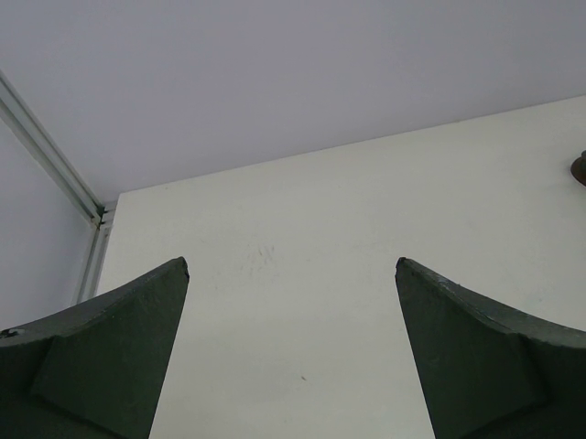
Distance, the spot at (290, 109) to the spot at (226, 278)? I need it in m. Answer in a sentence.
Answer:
The real-world distance between the spot at (290, 109) and the spot at (226, 278) is approximately 0.319 meters.
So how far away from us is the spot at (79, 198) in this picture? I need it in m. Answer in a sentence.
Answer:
The picture puts the spot at (79, 198) at a depth of 0.674 meters.
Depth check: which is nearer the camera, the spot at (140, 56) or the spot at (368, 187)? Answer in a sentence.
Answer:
When the spot at (140, 56) and the spot at (368, 187) are compared by distance to the camera, the closer is the spot at (140, 56).
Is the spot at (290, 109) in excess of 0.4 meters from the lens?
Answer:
Yes
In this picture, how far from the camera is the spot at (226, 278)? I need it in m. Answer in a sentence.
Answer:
In this image, the depth of the spot at (226, 278) is roughly 0.535 meters.
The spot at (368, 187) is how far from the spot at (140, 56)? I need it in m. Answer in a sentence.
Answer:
From the spot at (140, 56) to the spot at (368, 187) it is 0.414 meters.
